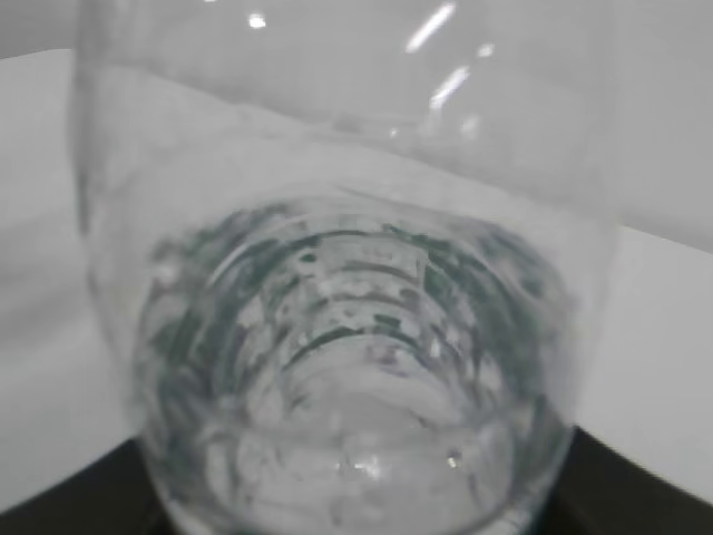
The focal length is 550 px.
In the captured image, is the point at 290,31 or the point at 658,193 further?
the point at 290,31

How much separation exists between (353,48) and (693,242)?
13.37 inches

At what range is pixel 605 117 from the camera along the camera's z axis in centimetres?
42.7

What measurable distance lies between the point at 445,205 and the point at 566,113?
0.403 feet

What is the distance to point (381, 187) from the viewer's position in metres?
0.466

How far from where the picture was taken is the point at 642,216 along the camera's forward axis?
44.3cm

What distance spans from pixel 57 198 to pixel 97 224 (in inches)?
2.73

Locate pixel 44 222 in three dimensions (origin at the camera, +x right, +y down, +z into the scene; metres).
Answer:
(-0.239, -0.019, 0.418)

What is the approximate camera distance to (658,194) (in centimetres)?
42.8

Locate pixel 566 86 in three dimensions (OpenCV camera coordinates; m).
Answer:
(0.164, -0.127, 0.434)

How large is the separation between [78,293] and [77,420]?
105 mm

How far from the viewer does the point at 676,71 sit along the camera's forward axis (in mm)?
383

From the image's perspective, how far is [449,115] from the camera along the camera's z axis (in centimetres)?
49.8

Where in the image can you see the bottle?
(347,222)

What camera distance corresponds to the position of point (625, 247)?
404mm

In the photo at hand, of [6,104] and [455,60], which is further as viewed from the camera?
[6,104]

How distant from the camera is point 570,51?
1.379ft
